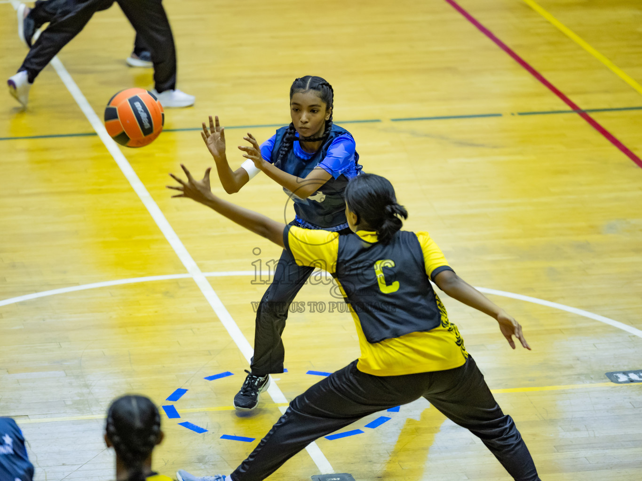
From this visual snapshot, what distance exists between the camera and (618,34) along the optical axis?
66.6 ft

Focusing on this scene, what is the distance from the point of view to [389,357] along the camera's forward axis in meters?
6.32

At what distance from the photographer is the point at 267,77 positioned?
17595mm

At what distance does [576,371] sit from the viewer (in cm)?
957

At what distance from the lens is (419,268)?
640 centimetres

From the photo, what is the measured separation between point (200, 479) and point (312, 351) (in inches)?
103

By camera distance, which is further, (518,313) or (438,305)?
(518,313)

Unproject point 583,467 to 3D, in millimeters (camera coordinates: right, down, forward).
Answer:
(1352, 1169, 8060)

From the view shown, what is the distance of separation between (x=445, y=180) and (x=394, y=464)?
6.22 meters

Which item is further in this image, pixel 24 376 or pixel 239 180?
pixel 24 376

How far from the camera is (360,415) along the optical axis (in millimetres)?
6722

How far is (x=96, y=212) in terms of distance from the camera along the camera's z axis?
1284cm

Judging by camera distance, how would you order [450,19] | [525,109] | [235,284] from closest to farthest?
1. [235,284]
2. [525,109]
3. [450,19]

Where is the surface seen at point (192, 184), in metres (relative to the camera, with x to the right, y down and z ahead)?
(-0.48, -0.21, 5.87)

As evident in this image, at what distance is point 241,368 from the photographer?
376 inches

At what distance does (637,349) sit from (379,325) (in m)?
4.06

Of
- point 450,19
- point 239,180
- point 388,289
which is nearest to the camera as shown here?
point 388,289

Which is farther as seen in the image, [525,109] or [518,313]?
[525,109]

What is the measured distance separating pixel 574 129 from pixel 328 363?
22.7 ft

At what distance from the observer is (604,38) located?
20.1 m

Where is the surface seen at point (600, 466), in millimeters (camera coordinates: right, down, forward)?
(1444, 1168, 8084)

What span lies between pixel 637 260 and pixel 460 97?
17.6ft

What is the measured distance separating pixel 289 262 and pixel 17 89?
7.91 m
